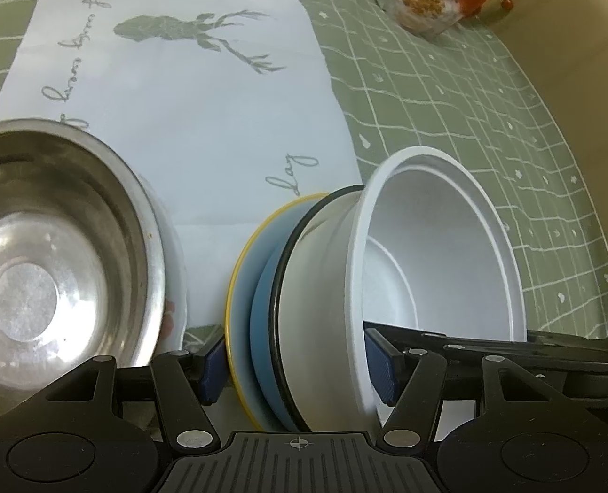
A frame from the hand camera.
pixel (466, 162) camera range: 0.36 metres
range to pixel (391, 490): 0.05 metres
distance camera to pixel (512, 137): 0.48 metres
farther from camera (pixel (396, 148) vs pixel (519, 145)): pixel (519, 145)
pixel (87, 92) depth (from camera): 0.21 metres
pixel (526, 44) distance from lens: 0.56 metres
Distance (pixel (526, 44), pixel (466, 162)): 0.50 metres
